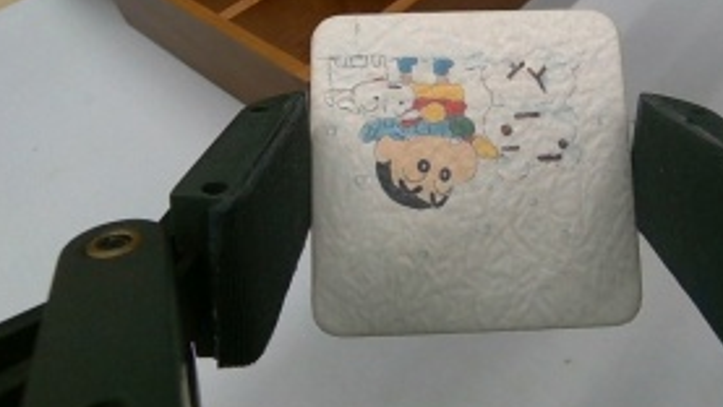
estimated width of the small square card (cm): 5.2
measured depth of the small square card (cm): 9.2
